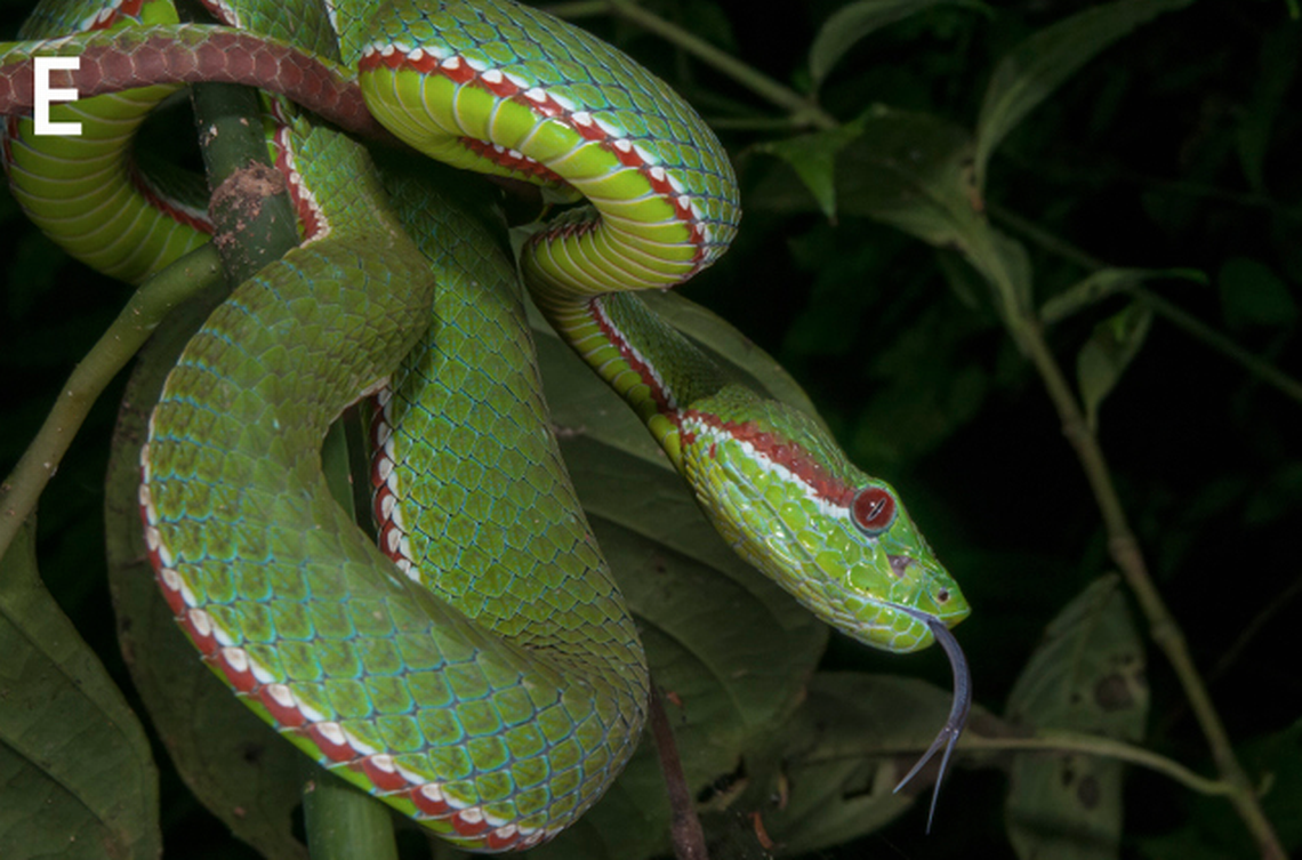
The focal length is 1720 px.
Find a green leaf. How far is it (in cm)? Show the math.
Pixel: (1106, 289)
Edge pixels: (1041, 307), (1197, 270)
Size in the image = sqrt((1197 - 1041)^2 + (307 - 270)^2) = 160 px
Actual size: about 2.7 cm
Depth = focal length * actual size / size in the image = 1720 * 2.7 / 160 = 29.0 cm
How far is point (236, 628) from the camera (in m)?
0.17
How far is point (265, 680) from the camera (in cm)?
16.5
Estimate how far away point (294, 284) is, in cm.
18.1
